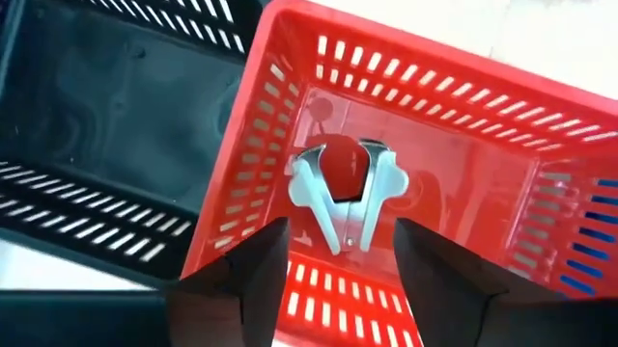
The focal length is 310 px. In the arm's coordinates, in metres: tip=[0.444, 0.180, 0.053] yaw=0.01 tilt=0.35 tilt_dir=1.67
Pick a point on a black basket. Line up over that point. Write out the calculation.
Black basket: pixel (119, 87)
Going straight down, the gripper lands at: (336, 218)
Error right in the image: about -0.110 m
Error up in the image: about 0.065 m
Image right, in the arm's axes = (cos(yaw), sin(yaw)) = (cos(0.01), sin(0.01)) = (1.000, 0.010)
Image up, in the arm's axes = (-sin(yaw), cos(yaw)) = (-0.010, 1.000)
Move = error right * image right + error up * image up = -0.110 * (1.000, 0.010) + 0.065 * (-0.010, 1.000) = (-0.111, 0.064) m
Target = tip + move = (0.444, 0.180) + (-0.111, 0.064) = (0.333, 0.244) m
Length of the move = sqrt((-0.111)^2 + 0.064^2) = 0.128 m
Already lined up (within 0.02 m)? 0.128 >= 0.02, so no
